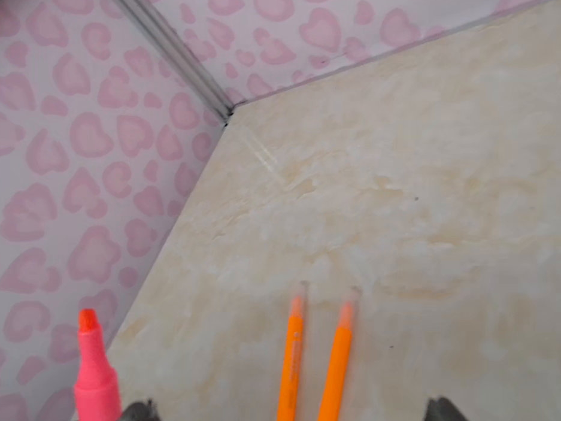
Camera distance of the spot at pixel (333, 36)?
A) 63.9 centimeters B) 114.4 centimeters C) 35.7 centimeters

A

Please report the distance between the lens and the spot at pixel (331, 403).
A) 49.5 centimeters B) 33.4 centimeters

B

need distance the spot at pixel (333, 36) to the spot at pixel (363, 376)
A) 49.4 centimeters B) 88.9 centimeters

A

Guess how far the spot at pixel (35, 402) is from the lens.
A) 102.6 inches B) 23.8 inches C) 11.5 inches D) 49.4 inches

B

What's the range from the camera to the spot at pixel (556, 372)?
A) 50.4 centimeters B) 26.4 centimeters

B

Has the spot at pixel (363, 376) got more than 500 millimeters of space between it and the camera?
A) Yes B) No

B

